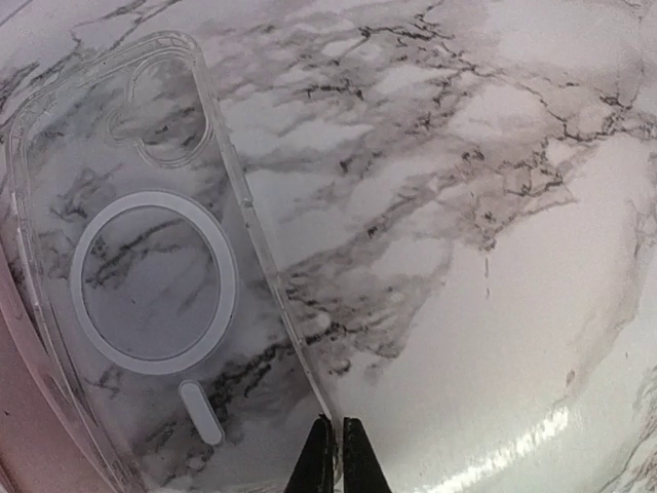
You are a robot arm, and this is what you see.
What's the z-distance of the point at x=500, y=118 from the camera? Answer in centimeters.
It's 10.7 centimeters away.
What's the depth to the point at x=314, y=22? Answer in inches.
The camera is 4.2 inches from the point at x=314, y=22.
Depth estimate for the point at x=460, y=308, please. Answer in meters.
0.102 meters.
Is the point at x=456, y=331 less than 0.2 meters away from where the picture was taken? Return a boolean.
true
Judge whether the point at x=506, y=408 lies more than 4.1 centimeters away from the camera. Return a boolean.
true
